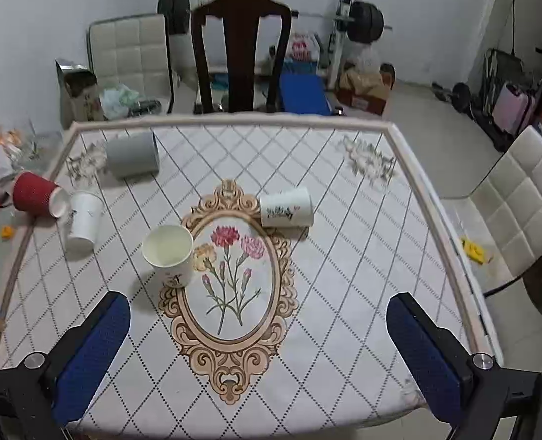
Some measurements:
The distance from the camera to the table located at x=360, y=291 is 453 millimeters.
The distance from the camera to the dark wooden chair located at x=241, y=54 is 1085 millimeters.
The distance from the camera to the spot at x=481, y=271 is 797 millimeters.
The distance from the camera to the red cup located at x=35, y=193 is 437 millimeters.
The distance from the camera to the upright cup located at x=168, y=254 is 381 millimeters.
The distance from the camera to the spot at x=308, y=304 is 433 millimeters.
